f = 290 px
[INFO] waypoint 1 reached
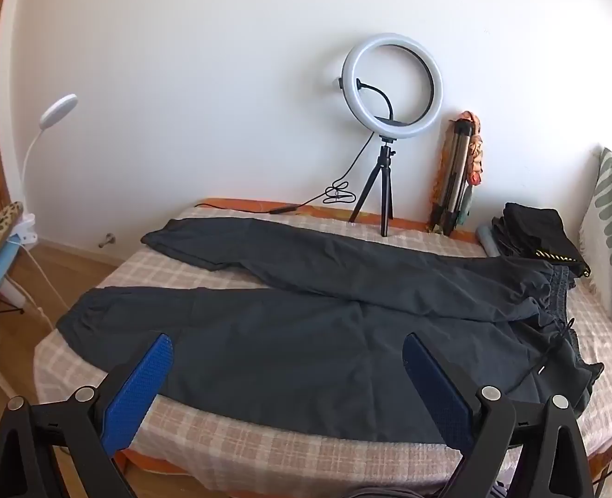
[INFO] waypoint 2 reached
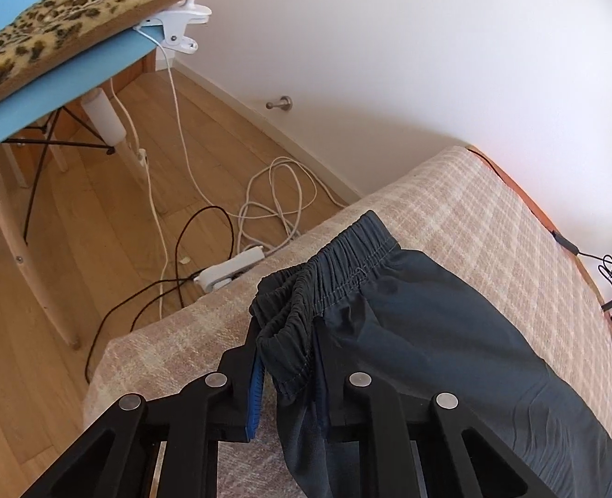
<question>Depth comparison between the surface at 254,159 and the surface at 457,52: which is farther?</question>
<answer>the surface at 254,159</answer>
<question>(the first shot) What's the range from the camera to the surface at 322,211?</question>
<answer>29.4 inches</answer>
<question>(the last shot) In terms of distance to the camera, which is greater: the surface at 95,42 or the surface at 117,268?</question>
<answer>the surface at 117,268</answer>
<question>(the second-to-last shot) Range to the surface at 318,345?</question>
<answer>13.6 inches</answer>
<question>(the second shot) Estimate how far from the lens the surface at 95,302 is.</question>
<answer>16.5 inches</answer>
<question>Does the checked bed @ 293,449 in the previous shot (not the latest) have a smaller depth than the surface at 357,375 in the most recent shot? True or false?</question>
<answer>false</answer>
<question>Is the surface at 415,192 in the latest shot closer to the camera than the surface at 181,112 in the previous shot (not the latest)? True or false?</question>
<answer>true</answer>
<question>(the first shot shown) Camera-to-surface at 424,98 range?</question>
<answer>22.6 inches</answer>
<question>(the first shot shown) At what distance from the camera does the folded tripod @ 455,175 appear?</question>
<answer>24.1 inches</answer>
